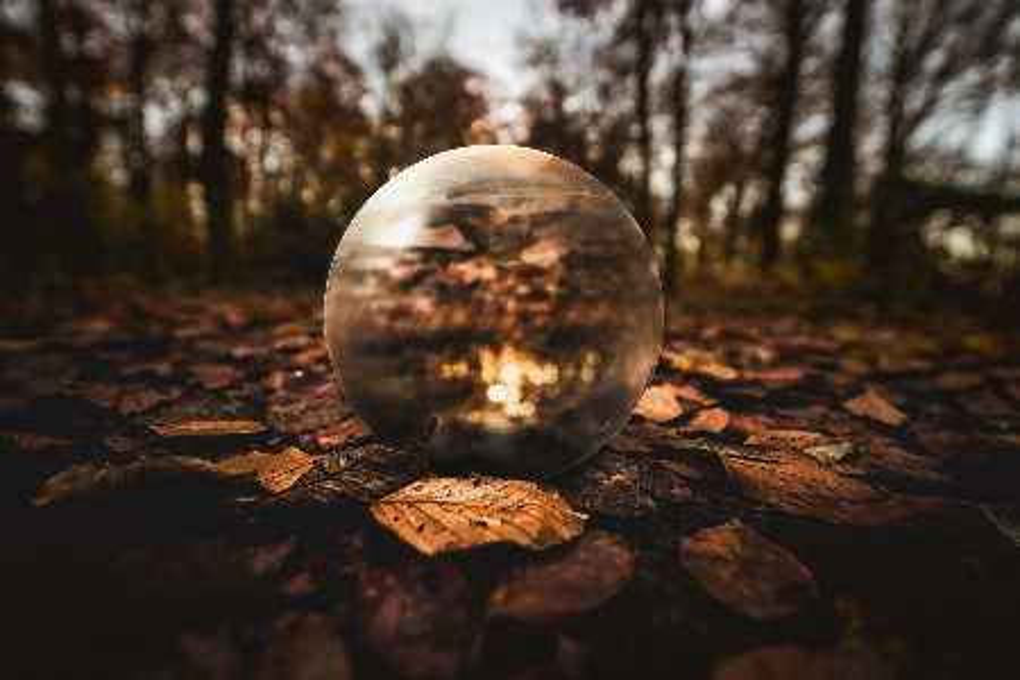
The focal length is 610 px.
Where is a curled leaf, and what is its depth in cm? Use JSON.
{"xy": [477, 515], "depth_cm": 13.6}
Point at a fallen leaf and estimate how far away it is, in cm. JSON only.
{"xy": [148, 483], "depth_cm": 14.3}
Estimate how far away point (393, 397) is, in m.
0.155
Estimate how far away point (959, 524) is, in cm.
14.2
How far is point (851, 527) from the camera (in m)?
0.143
